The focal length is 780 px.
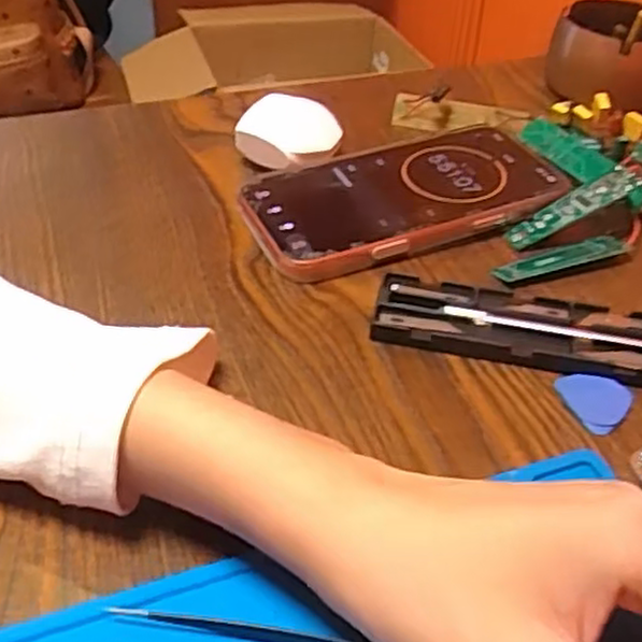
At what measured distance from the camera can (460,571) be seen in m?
0.198

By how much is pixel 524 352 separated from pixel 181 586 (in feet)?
0.538

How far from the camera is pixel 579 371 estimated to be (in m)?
0.320

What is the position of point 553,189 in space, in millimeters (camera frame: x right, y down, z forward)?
(121, -69, 401)

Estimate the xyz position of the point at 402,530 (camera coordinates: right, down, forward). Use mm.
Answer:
(22, 55, 210)

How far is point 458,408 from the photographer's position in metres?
0.311

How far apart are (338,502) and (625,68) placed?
40.6cm

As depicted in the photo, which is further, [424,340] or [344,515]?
[424,340]

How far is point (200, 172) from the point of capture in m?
0.435

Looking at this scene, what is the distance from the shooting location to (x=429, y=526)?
8.24 inches

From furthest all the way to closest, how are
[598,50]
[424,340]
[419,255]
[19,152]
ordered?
[598,50]
[19,152]
[419,255]
[424,340]

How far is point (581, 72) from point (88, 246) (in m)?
0.347

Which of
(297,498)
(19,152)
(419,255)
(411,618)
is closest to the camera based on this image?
(411,618)

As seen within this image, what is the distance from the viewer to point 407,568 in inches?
7.97

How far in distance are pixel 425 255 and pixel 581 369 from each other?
9.7 cm

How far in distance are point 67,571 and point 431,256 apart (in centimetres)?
21.5

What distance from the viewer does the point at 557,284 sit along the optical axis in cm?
36.7

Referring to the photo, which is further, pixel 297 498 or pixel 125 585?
pixel 125 585

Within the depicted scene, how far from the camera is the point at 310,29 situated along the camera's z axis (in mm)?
1095

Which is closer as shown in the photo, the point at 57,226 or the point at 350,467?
the point at 350,467

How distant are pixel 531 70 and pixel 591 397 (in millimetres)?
321

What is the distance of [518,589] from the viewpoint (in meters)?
0.192

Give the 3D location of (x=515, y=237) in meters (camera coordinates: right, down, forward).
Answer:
(0.099, -0.043, 0.392)
